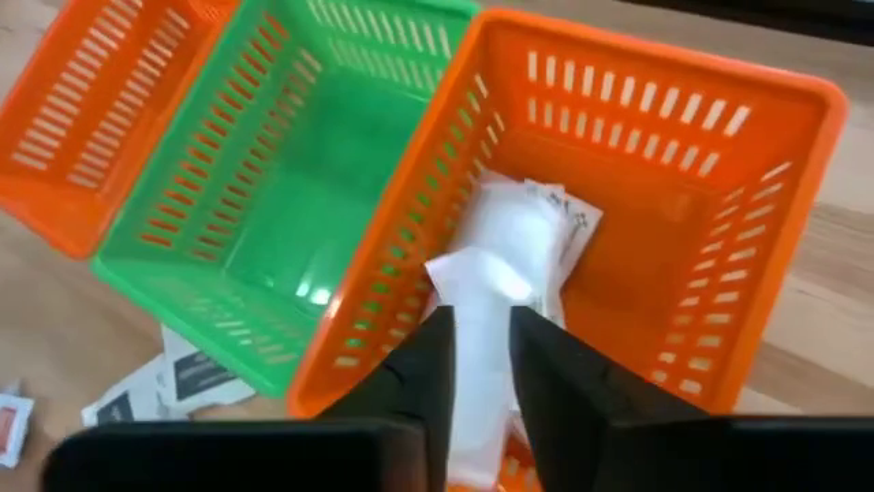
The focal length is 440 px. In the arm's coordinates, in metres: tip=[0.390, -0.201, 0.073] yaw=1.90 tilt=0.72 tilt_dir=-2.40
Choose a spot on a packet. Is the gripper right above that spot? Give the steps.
Packet: at (526, 239)
Spot straight below the gripper: (535, 345)
Error right in the image ~ 0.003 m
Error up in the image ~ 0.036 m
Image right, in the arm's axes = (cos(yaw), sin(yaw)) = (cos(1.90), sin(1.90)) = (-0.323, 0.946)
Image up, in the arm's axes = (-sin(yaw), cos(yaw)) = (-0.946, -0.323)
Move = error right * image right + error up * image up = 0.003 * (-0.323, 0.946) + 0.036 * (-0.946, -0.323) = (-0.035, -0.009) m
Goal = tip + move = (0.390, -0.201) + (-0.035, -0.009) = (0.355, -0.210) m
Length of the move = sqrt((-0.035)**2 + (-0.009)**2) = 0.036 m
Lined up (within 0.02 m)? 0.036 >= 0.02, so no
